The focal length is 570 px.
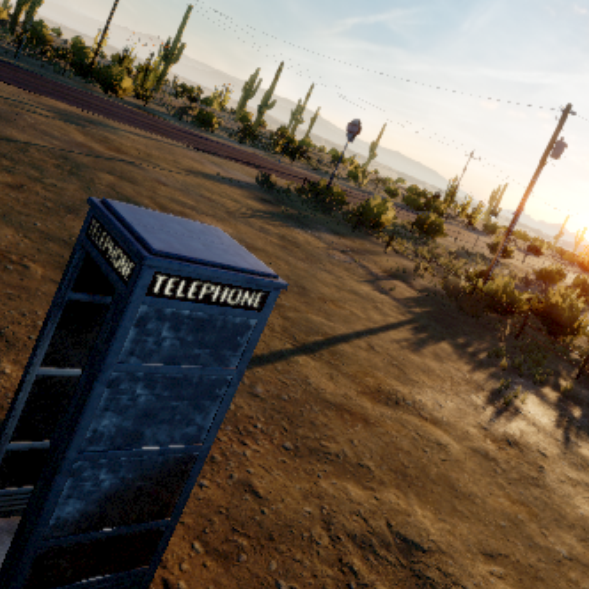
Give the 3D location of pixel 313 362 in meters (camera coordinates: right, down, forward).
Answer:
(0.40, 1.18, 10.27)

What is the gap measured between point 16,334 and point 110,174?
10287 millimetres

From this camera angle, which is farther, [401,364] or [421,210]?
[421,210]

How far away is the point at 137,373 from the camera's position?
372cm

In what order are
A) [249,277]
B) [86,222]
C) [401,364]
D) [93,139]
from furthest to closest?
[93,139], [401,364], [86,222], [249,277]

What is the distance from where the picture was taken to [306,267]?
16.3 meters

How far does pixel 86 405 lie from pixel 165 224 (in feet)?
4.03

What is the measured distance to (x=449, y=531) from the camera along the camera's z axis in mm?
7049

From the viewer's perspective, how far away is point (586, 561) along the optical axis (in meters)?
7.47

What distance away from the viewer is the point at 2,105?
19.7 m

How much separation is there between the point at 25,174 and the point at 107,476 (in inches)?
469

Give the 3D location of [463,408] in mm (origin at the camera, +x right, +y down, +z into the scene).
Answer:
(3351, 2230, 10941)

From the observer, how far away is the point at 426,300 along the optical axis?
61.3 feet

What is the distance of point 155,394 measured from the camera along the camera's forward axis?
386cm

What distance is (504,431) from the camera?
34.9 feet

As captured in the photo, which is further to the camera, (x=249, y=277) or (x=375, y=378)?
(x=375, y=378)

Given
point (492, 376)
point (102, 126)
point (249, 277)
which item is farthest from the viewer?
point (102, 126)

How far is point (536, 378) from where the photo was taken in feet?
47.1

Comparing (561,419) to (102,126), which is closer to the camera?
(561,419)

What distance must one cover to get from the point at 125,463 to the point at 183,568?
170 centimetres

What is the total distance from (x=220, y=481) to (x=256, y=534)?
0.76 metres

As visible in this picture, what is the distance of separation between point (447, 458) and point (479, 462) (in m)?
0.72

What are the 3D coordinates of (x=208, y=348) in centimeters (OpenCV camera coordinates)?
(-52, 34, 392)
